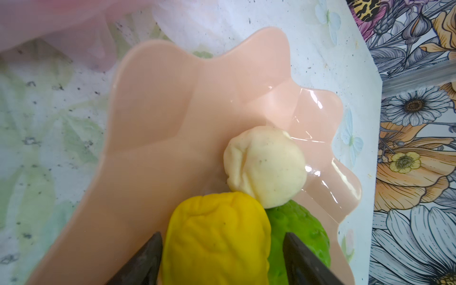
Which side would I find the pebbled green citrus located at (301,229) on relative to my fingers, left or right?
right
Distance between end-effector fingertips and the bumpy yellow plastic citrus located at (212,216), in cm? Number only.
2.1
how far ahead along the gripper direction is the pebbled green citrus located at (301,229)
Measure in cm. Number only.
1.9
